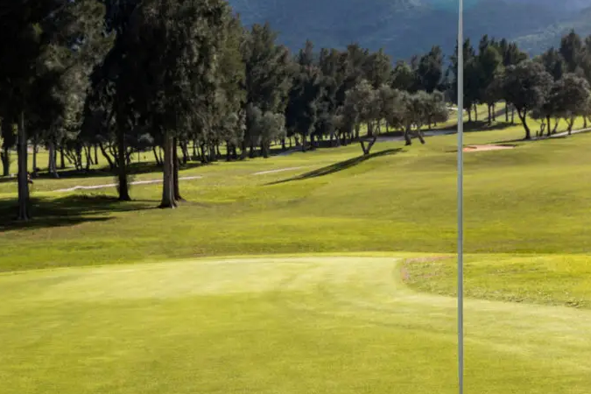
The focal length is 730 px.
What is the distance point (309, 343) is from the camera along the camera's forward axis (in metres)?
13.2

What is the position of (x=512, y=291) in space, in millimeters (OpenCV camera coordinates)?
(5753, 2489, 19666)

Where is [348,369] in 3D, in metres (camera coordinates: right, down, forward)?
(0.83, 2.67, 11.49)

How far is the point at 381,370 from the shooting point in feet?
37.1

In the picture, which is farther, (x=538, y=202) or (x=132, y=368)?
(x=538, y=202)

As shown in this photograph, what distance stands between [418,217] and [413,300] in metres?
31.6

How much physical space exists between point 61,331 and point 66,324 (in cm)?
74

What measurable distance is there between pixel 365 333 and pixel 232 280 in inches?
335

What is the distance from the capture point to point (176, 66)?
169 feet

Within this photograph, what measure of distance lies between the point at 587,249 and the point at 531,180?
2173 centimetres

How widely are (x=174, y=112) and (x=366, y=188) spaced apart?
1944cm

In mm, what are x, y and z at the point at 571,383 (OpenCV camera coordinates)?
(3833, 2597, 10390)

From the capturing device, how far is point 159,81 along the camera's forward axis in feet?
169

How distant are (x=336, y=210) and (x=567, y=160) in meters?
34.4

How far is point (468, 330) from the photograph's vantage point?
14.0 metres

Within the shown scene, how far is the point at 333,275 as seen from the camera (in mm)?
22225

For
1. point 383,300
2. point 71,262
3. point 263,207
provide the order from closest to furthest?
point 383,300 → point 71,262 → point 263,207

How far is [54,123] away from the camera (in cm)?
4830

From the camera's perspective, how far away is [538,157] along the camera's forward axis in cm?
7966

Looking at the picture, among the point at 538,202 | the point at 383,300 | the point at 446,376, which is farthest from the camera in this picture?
the point at 538,202

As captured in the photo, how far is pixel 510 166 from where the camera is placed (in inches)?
2947

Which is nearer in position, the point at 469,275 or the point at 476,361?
the point at 476,361

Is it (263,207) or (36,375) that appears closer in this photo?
(36,375)
